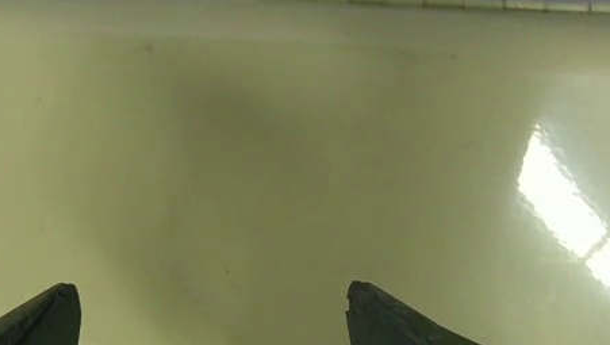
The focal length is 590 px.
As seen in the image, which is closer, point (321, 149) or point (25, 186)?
point (321, 149)

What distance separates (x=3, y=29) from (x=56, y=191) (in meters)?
0.065

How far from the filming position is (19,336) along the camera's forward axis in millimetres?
97

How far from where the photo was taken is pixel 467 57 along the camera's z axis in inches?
7.23

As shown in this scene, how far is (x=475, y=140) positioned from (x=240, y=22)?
8.4cm

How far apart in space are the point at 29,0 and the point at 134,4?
46 millimetres

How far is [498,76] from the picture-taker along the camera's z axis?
0.182 metres

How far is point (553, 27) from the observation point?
182 mm

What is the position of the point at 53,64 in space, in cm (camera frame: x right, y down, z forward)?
(-9.4, -4.1, 21.1)

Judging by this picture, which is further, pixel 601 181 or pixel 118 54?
pixel 118 54

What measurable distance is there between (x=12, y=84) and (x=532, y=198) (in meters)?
0.187

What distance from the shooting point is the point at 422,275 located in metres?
0.195

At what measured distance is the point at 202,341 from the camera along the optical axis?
8.58 inches

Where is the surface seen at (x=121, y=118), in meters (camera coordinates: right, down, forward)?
(-0.067, -0.020, 0.209)

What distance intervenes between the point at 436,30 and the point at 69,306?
0.133m

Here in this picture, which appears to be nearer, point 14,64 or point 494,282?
point 494,282

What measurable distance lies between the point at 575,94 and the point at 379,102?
0.175 ft

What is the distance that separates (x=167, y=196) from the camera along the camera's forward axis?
21.0 centimetres

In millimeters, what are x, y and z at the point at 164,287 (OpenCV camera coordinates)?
(-54, 44, 217)

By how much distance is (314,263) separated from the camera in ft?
0.664

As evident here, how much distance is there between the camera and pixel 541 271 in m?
0.188
